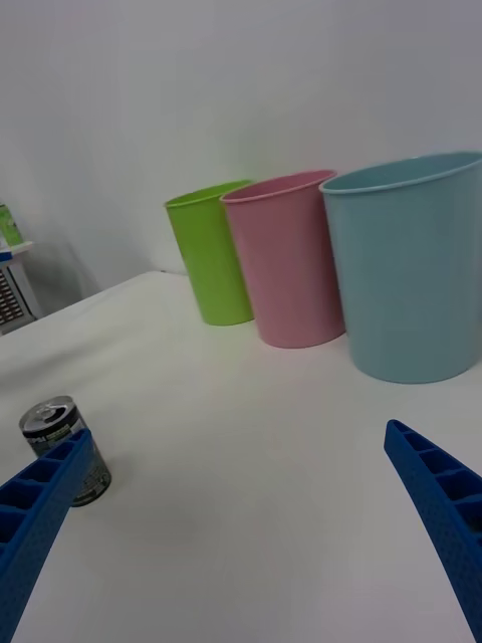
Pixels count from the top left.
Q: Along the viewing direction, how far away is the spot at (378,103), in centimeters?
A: Roughly 49.4 cm from the viewpoint.
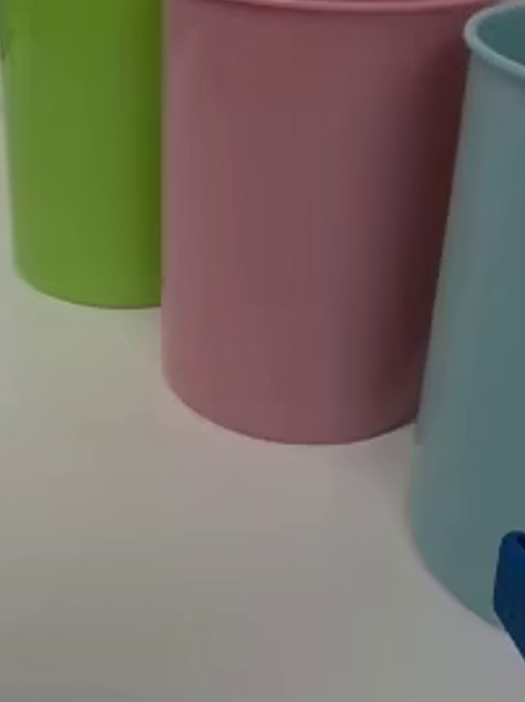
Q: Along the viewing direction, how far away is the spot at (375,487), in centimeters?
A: Roughly 50.6 cm from the viewpoint.
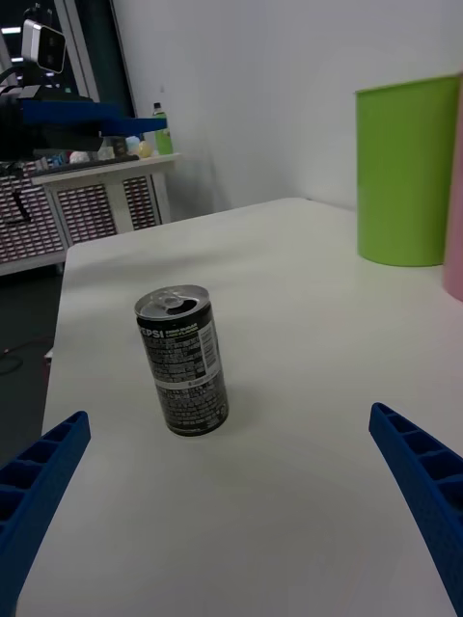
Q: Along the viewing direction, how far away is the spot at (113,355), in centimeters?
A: Roughly 40.7 cm from the viewpoint.
